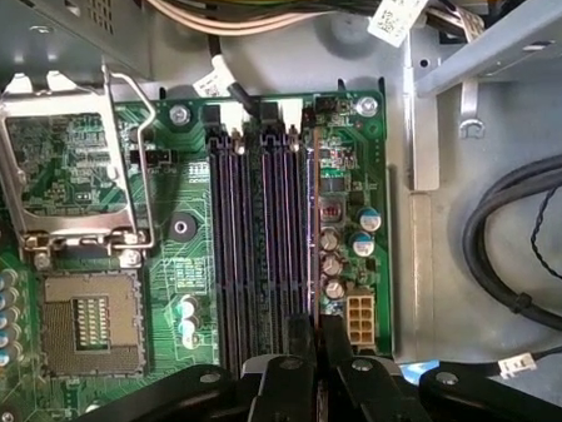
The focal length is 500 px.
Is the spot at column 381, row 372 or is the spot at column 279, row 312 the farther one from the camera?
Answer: Probably the spot at column 279, row 312.
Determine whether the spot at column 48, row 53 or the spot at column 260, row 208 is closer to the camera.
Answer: The spot at column 48, row 53 is the nearer one.
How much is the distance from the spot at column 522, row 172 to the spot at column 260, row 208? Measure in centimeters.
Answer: Somewhere around 10.5 centimeters.
